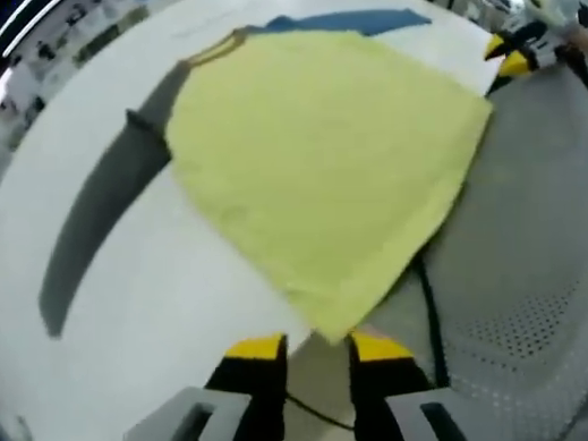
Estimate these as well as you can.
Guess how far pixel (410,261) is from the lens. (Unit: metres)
0.170 m
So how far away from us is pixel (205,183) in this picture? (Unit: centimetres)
21.2 cm
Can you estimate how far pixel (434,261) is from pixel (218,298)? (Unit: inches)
6.9 in
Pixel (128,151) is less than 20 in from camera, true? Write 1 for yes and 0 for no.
1
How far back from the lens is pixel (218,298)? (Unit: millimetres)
175 mm
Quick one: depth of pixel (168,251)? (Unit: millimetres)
194 mm
